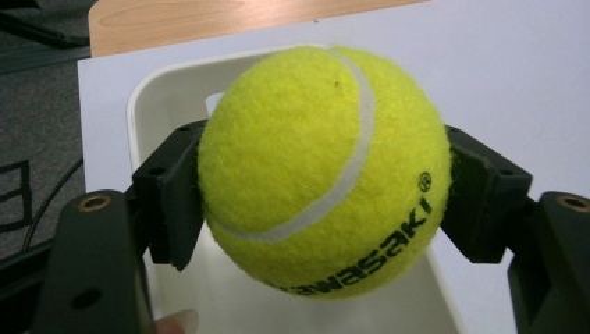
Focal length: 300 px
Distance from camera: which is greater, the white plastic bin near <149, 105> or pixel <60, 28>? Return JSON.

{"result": "pixel <60, 28>"}

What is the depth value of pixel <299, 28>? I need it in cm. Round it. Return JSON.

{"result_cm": 26}

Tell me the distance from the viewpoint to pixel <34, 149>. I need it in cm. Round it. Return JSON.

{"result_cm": 91}

